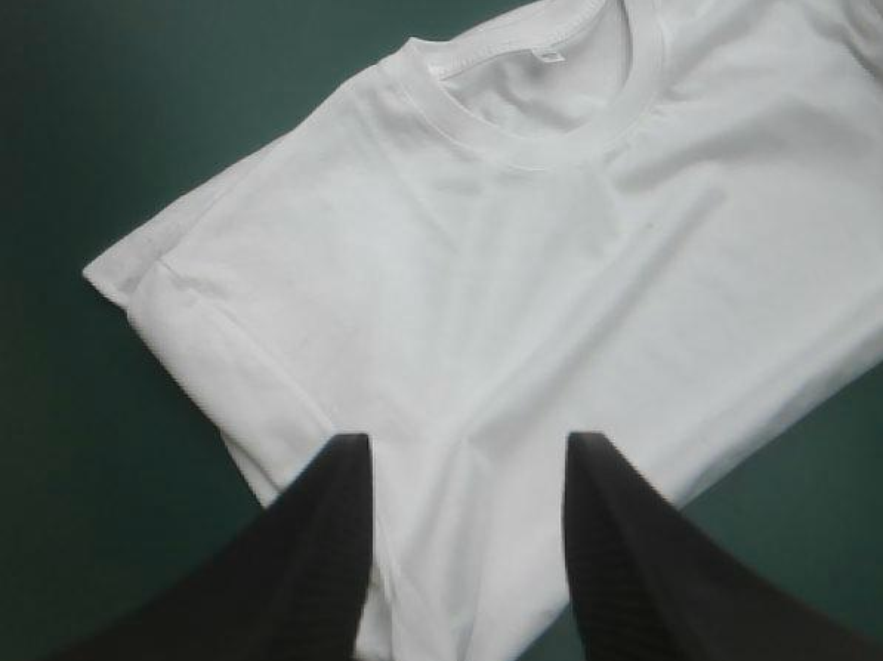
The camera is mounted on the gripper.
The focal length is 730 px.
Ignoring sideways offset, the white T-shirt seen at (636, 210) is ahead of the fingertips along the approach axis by 316 millimetres.
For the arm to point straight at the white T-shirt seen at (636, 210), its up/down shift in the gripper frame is 35 millimetres down.
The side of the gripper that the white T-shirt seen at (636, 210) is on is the right.
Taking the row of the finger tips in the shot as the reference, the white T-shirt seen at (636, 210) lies above it.
